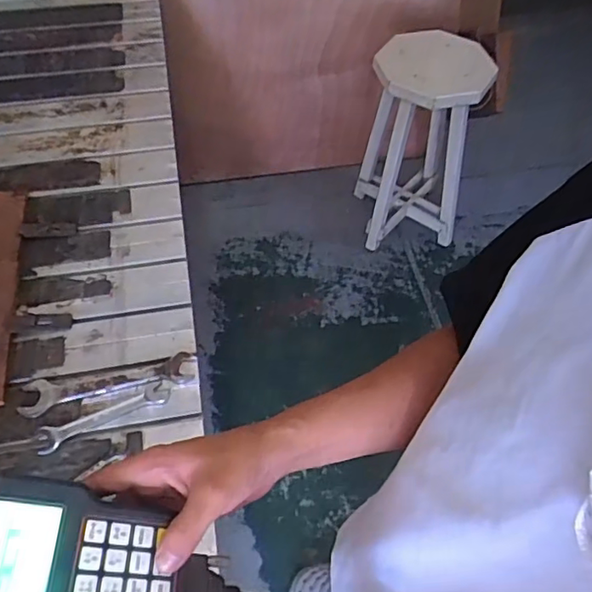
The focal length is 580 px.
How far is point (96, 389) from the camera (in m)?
0.857
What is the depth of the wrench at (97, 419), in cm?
83.4
